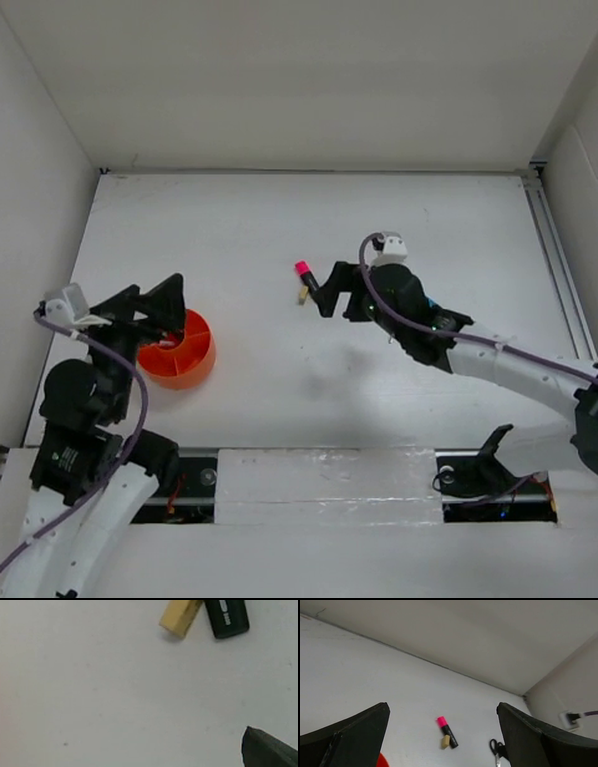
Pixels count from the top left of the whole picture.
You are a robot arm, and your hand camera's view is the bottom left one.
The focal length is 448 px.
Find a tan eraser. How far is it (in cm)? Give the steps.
Position in the image: (181, 609)
Edges: (168, 602), (195, 616)
Apparent size = sqrt((195 - 168)**2 + (616 - 602)**2) = 30 px
Real size ~ 2.1 cm
Distance = focal length * real size / apparent size = 448 * 2.1 / 30 = 31.4 cm
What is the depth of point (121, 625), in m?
0.337
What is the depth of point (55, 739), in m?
0.349
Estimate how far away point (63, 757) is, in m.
0.342
